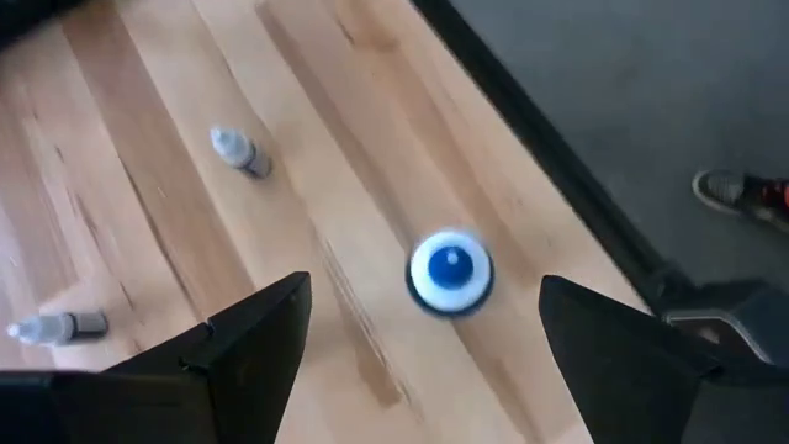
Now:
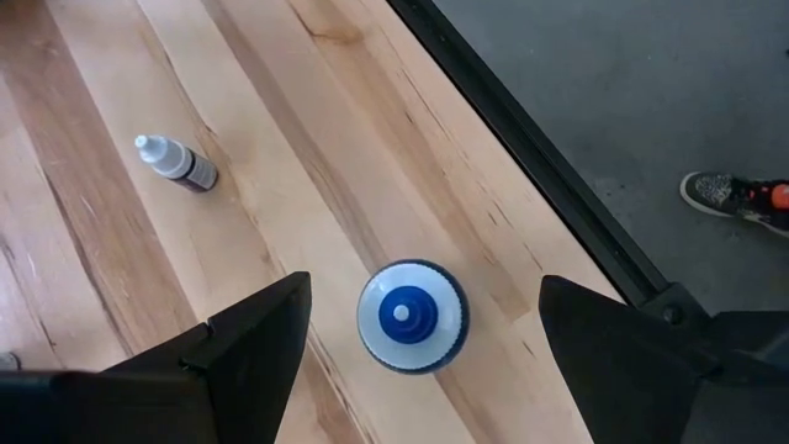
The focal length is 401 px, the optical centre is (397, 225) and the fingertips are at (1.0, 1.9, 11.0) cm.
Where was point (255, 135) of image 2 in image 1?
[304, 130]
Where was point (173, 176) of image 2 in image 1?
[238, 165]
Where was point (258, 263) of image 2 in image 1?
[308, 239]
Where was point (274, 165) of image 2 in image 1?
[319, 157]
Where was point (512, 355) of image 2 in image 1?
[527, 319]
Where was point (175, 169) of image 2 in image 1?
[241, 159]
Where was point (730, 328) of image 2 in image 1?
[711, 295]
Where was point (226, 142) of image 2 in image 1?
[279, 137]
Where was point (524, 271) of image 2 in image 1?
[538, 249]
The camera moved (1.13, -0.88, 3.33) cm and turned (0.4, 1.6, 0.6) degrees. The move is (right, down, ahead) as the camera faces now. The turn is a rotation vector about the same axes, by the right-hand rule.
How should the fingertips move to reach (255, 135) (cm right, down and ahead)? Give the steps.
Same point in image 1: (304, 130)
Lens distortion: small
Corrected for the turn = (304, 130) rotated by (-0.4, -1.6, -0.6) degrees = (291, 133)
Disparity in x = 291 - 255 = 36 px
Pixels from centre = 291 - 397 = -106 px
Depth = (focal length * move right - pixels from centre * move ahead) / disparity = (401 * 1.13 - (-106) * 3.33) / 36 = (453.13 - (-352.98)) / 36 = 806.11 / 36 = 22.4 cm
Right of the camera = (x - centre x) * depth / focal length = (255 - 397) * 22.4 / 401 = -7.9 cm
Down from the camera = (y - centre y) * depth / focal length = (135 - 225) * 22.4 / 401 = -5.0 cm
Offset = (right, down, depth) - fingertips = (-7.9, -5.0, 22.4) - (1.0, 1.9, 11.0) = (-8.9, -6.9, 11.4) cm
Between the fingers? no
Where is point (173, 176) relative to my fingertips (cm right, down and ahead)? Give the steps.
Same point in image 1: (238, 165)
Lens distortion: small
Corrected for the turn = (238, 165) rotated by (-0.4, -1.6, -0.6) degrees = (224, 169)
Disparity in x = 224 - 173 = 51 px
Pixels from centre = 224 - 397 = -173 px
Depth = (focal length * move right - pixels from centre * move ahead) / disparity = (401 * 1.13 - (-173) * 3.33) / 51 = (453.13 - (-576.09)) / 51 = 1029.22 / 51 = 20.2 cm
Right of the camera = (x - centre x) * depth / focal length = (173 - 397) * 20.2 / 401 = -11.3 cm
Down from the camera = (y - centre y) * depth / focal length = (176 - 225) * 20.2 / 401 = -2.5 cm
Offset = (right, down, depth) - fingertips = (-11.3, -2.5, 20.2) - (1.0, 1.9, 11.0) = (-12.3, -4.4, 9.2) cm
Between the fingers? no
